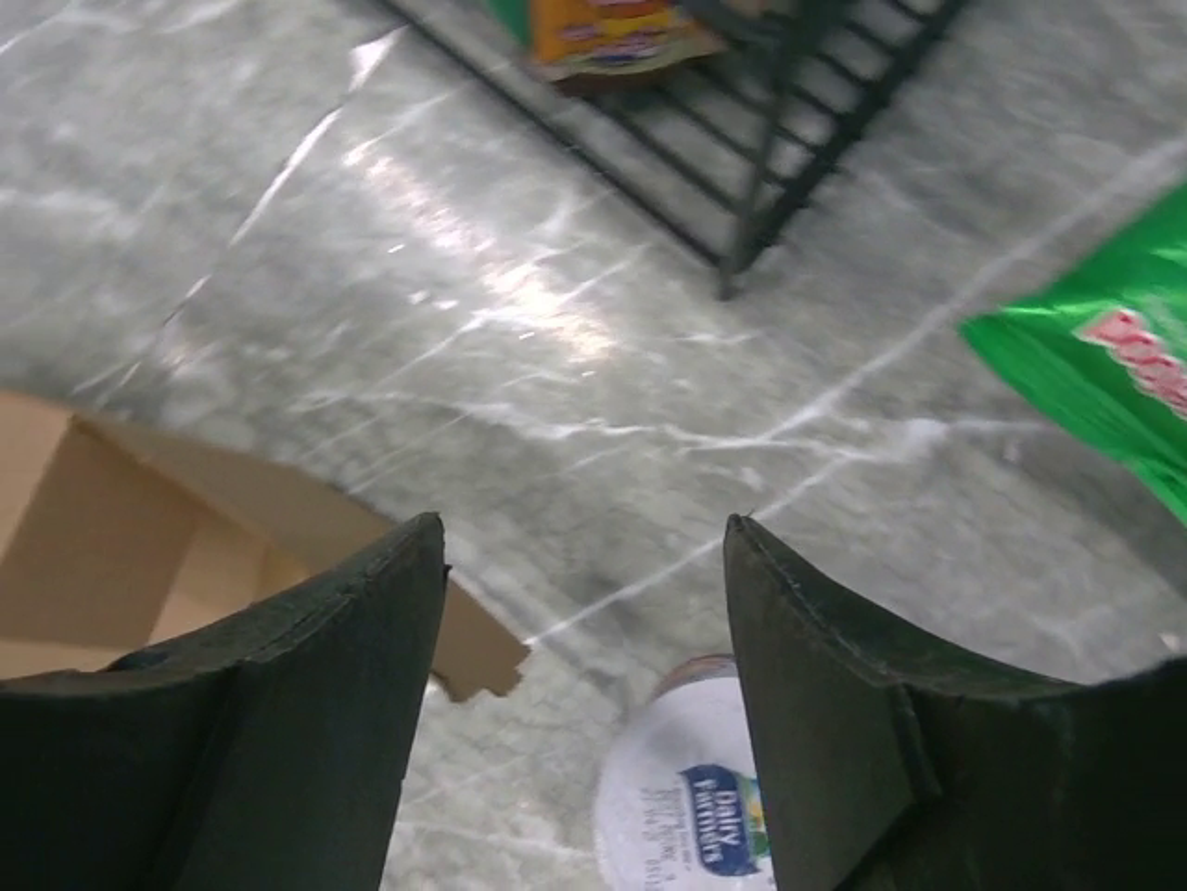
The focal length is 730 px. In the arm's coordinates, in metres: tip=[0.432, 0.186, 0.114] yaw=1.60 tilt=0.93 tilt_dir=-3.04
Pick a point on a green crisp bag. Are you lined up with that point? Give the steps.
Green crisp bag: at (1095, 348)
Where the gripper would land, going straight down: (624, 512)
Gap right in the picture: about 0.110 m
Gap up in the picture: about 0.040 m
Picture right, in the arm's axes = (cos(yaw), sin(yaw)) = (cos(1.60), sin(1.60)) = (-0.029, 1.000)
Picture up, in the arm's axes = (-sin(yaw), cos(yaw)) = (-1.000, -0.029)
Move = gap right * picture right + gap up * picture up = 0.110 * (-0.029, 1.000) + 0.040 * (-1.000, -0.029) = (-0.043, 0.109) m
Target = tip + move = (0.432, 0.186) + (-0.043, 0.109) = (0.389, 0.295) m
Distance to move = sqrt((-0.043)^2 + 0.109^2) = 0.117 m
Lined up (within 0.02 m)? 0.117 >= 0.02, so no
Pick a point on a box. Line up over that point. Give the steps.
Box: at (141, 533)
Where the gripper would land, going straight down: (624, 512)
Gap right in the picture: about -0.120 m
Gap up in the picture: about -0.002 m
Picture right, in the arm's axes = (cos(yaw), sin(yaw)) = (cos(1.60), sin(1.60)) = (-0.029, 1.000)
Picture up, in the arm's axes = (-sin(yaw), cos(yaw)) = (-1.000, -0.029)
Move = gap right * picture right + gap up * picture up = -0.120 * (-0.029, 1.000) + (-0.002) * (-1.000, -0.029) = (0.005, -0.120) m
Target = tip + move = (0.432, 0.186) + (0.005, -0.120) = (0.437, 0.066) m
Distance to move = sqrt(0.005^2 + (-0.120)^2) = 0.120 m
Lined up already (within 0.02 m)? 0.120 >= 0.02, so no
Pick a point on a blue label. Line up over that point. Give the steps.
Blue label: at (727, 808)
Where the gripper would land, going straight down: (624, 512)
Gap right in the picture: about 0.031 m
Gap up in the picture: about -0.071 m
Picture right, in the arm's axes = (cos(yaw), sin(yaw)) = (cos(1.60), sin(1.60)) = (-0.029, 1.000)
Picture up, in the arm's axes = (-sin(yaw), cos(yaw)) = (-1.000, -0.029)
Move = gap right * picture right + gap up * picture up = 0.031 * (-0.029, 1.000) + (-0.071) * (-1.000, -0.029) = (0.070, 0.033) m
Target = tip + move = (0.432, 0.186) + (0.070, 0.033) = (0.502, 0.219) m
Distance to move = sqrt(0.070^2 + 0.033^2) = 0.077 m
Lined up already (within 0.02 m)? 0.077 >= 0.02, so no
